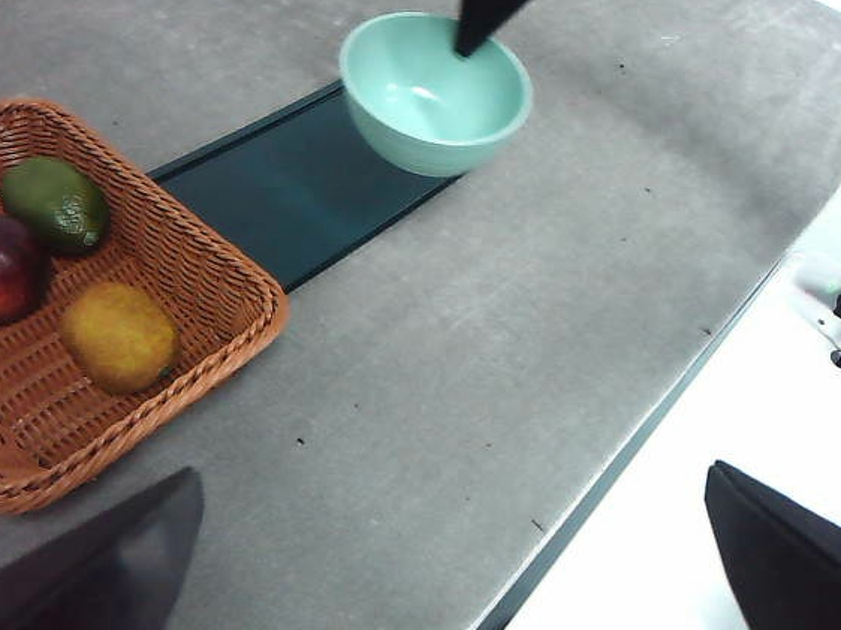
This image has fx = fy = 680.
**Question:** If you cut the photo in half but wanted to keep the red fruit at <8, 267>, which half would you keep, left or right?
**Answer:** left

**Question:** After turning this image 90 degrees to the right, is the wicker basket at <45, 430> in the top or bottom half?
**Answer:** top

